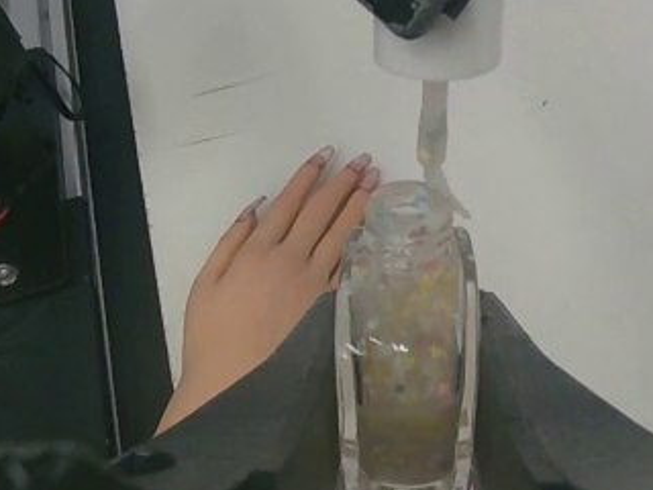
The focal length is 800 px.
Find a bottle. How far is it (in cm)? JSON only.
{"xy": [407, 292], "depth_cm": 11.2}
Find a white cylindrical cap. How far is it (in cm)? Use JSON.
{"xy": [462, 47], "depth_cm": 9.2}
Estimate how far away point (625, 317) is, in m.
0.456
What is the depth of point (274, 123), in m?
0.534
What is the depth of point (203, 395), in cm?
39.9
